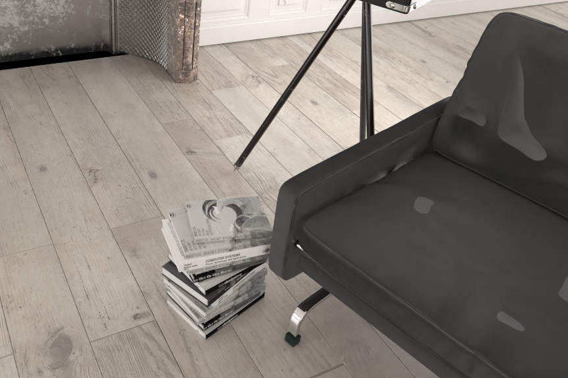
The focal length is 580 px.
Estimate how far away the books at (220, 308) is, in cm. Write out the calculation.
Endpoints: (163, 283), (265, 286)
True span: about 34.4 cm
Apparent span = sqrt((265 - 163)^2 + (286 - 283)^2) = 102 px
Depth = focal length * true span / apparent span = 580 * 34.4 / 102 = 195.6 cm
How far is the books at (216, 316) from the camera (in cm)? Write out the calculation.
Endpoints: (166, 299), (264, 295)
True span: about 33.5 cm
Apparent span = sqrt((264 - 166)^2 + (299 - 295)^2) = 98 px
Depth = focal length * true span / apparent span = 580 * 33.5 / 98 = 198.3 cm
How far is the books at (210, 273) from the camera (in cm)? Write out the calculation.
Endpoints: (167, 255), (264, 261)
True span: about 31.5 cm
Apparent span = sqrt((264 - 167)^2 + (261 - 255)^2) = 97 px
Depth = focal length * true span / apparent span = 580 * 31.5 / 97 = 188.4 cm
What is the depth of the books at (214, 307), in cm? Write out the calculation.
Endpoints: (162, 275), (265, 277)
True span: about 34.4 cm
Apparent span = sqrt((265 - 162)^2 + (277 - 275)^2) = 103 px
Depth = focal length * true span / apparent span = 580 * 34.4 / 103 = 193.7 cm
